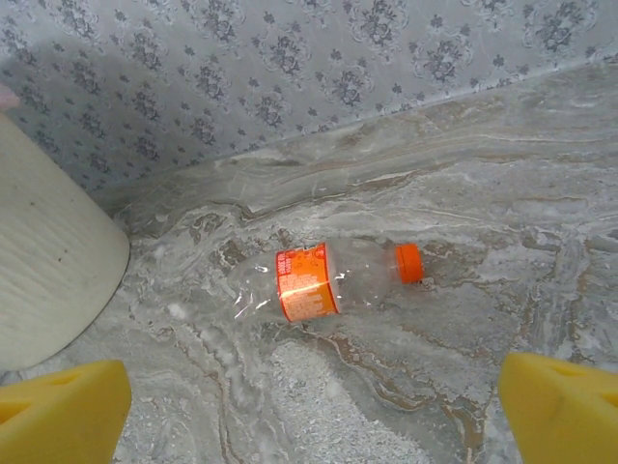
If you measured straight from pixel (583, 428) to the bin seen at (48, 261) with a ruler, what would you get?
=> ~45.3 cm
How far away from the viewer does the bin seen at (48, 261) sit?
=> ~38.7 cm
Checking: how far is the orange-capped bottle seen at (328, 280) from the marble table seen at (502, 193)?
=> ~17.5 cm
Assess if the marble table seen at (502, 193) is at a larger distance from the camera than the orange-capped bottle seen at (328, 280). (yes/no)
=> Yes
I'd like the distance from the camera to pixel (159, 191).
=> ~57.9 cm
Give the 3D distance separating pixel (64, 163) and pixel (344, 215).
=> ~57.3 cm
